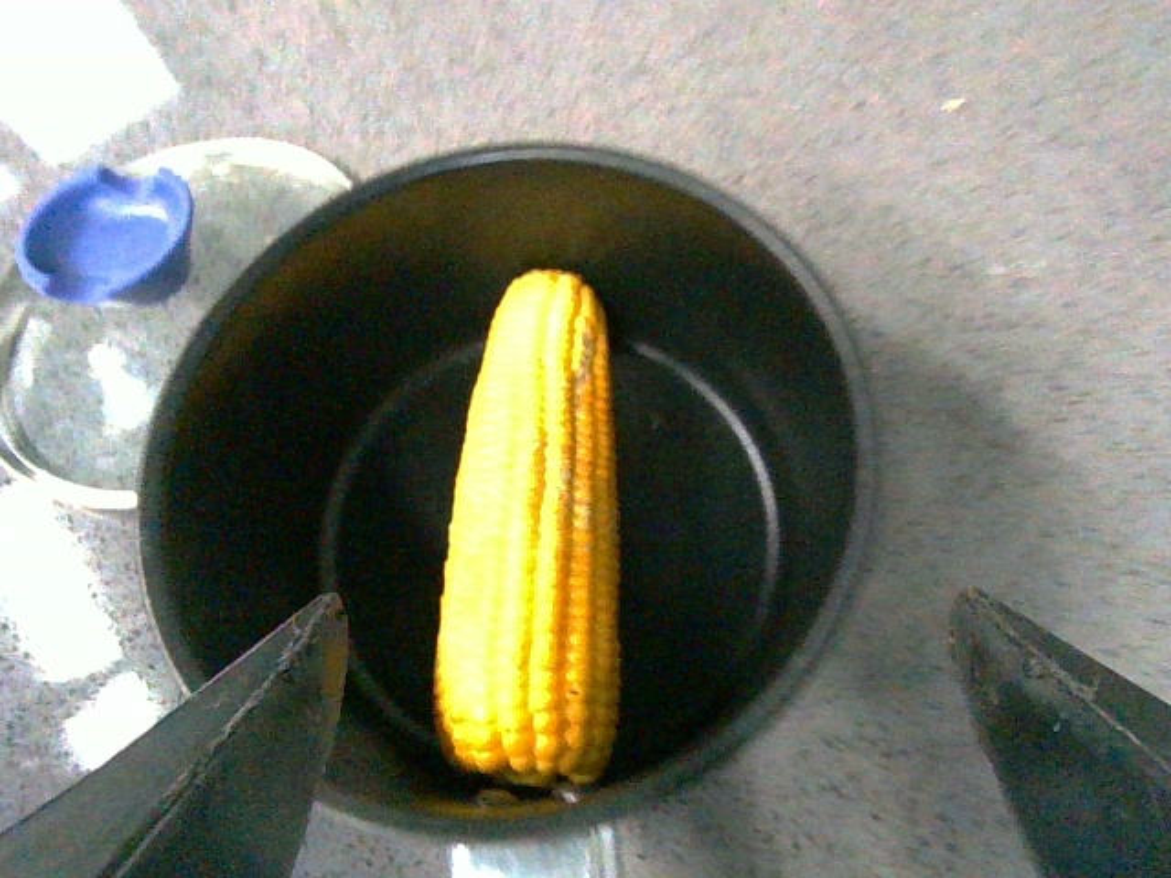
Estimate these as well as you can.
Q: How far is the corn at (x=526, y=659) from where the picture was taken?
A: Estimated at 181mm.
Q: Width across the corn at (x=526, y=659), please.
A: About 47mm, judging by the image.
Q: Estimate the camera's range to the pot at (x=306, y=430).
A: Around 235mm.
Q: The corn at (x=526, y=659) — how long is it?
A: I'd say 153mm.
